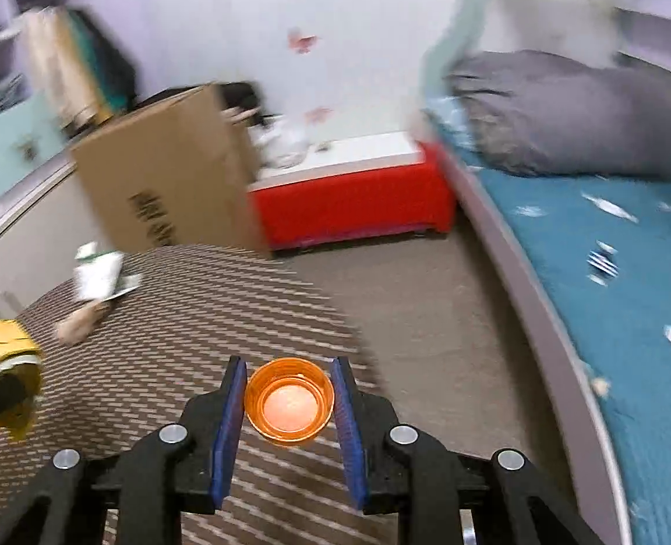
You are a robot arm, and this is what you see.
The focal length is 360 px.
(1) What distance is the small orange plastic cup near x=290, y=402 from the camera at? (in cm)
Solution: Roughly 12.4 cm.
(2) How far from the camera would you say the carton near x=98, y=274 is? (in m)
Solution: That's 0.349 m.
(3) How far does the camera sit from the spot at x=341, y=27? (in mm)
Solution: Around 1276 mm.
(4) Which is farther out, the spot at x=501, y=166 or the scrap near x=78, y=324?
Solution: The more distant is the spot at x=501, y=166.
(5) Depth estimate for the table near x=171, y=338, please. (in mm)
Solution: The table near x=171, y=338 sits about 304 mm away.
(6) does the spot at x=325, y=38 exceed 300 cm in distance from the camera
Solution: no
